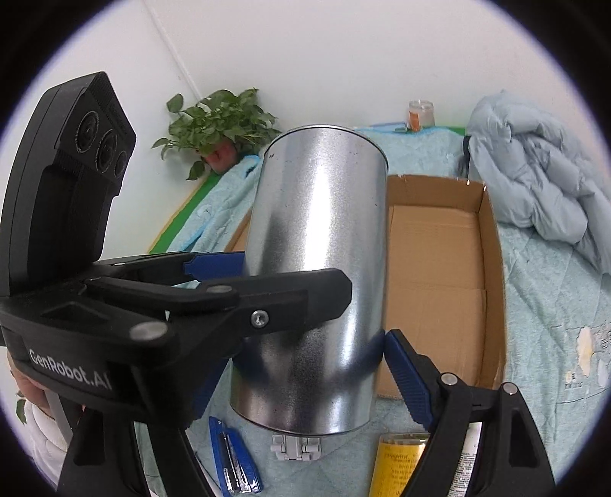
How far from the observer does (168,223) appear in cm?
84.2

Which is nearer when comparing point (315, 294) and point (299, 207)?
point (315, 294)

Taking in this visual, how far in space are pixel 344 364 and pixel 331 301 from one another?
2.9 centimetres

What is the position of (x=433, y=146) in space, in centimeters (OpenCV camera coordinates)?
(38.5, -35.5, 57.4)

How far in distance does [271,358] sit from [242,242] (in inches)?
14.28

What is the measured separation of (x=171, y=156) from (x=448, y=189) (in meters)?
1.018

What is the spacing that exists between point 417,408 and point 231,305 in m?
0.075

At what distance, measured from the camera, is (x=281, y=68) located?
689 mm

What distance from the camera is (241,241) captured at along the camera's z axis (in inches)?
16.96

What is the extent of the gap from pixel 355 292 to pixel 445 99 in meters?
0.898

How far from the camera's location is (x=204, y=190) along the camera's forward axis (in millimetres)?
904

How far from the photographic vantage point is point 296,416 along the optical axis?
3.29 inches

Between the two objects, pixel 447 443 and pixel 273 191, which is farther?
pixel 273 191

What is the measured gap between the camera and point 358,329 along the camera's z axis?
9.6 centimetres

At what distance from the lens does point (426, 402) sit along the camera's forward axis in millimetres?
63

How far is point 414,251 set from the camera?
366 mm

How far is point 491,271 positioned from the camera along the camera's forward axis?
0.844 feet

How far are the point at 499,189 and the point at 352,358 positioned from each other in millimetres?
438

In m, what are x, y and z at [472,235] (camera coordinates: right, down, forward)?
(0.294, -0.050, 0.339)

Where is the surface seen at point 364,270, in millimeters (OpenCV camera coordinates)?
(26, 3, 106)

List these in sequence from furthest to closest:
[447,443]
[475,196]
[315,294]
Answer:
[475,196] > [315,294] > [447,443]

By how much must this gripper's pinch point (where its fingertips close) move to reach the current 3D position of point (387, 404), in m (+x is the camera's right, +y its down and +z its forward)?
(0.100, 0.139, 0.116)

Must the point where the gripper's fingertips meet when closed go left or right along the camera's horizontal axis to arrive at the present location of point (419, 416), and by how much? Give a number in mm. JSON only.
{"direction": "right", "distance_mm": 40}

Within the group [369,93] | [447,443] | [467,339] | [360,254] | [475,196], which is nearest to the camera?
[447,443]

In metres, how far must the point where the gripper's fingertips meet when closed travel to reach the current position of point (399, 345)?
0.053

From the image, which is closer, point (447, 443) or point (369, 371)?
point (447, 443)

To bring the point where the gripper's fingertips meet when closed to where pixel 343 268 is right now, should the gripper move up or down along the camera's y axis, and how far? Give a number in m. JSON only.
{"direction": "up", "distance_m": 0.034}
